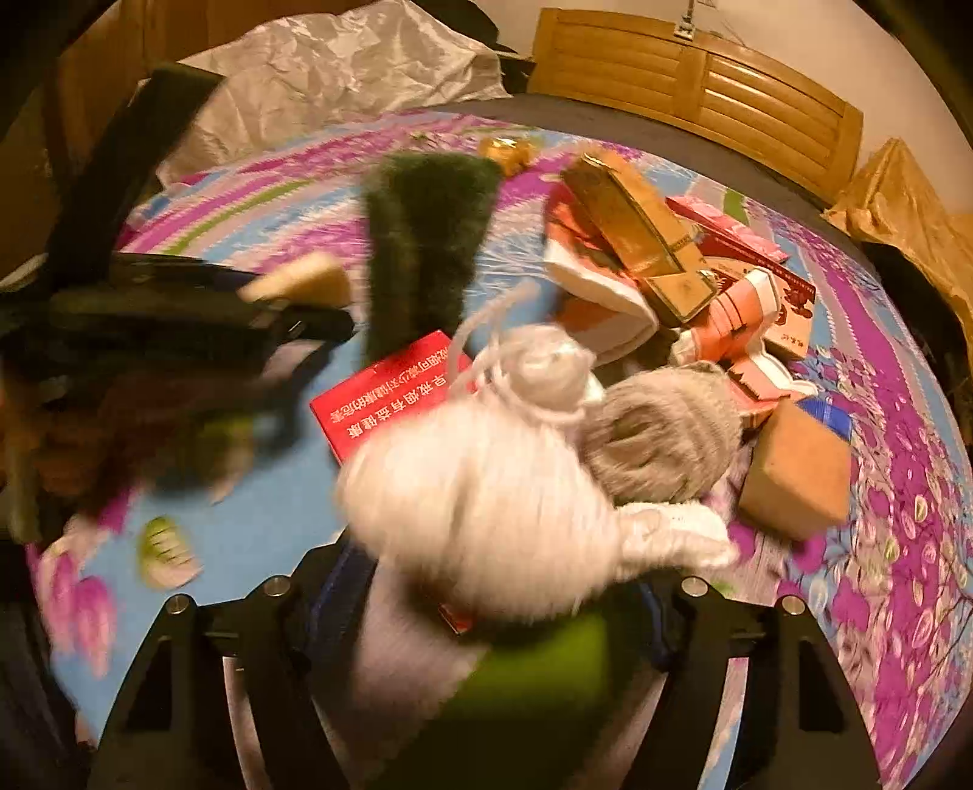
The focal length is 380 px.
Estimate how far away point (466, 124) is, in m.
0.62
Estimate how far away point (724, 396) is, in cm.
10.7
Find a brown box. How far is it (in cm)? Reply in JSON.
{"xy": [797, 468], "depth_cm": 9.9}
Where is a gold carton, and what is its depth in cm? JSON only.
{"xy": [639, 242], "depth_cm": 13.3}
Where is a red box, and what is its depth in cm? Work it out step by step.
Pixel: (389, 395)
Edges: (324, 433), (446, 358)
Span in the image = √((446 − 324)² + (433 − 358)²) = 143 px
Physical span ≈ 4.7 cm
Depth = focal length × physical span ÷ span in the image = 380 × 4.7 ÷ 143 = 12.5 cm
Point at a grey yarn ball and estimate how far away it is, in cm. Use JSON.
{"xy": [662, 431], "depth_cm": 9.6}
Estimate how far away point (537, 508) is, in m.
0.08
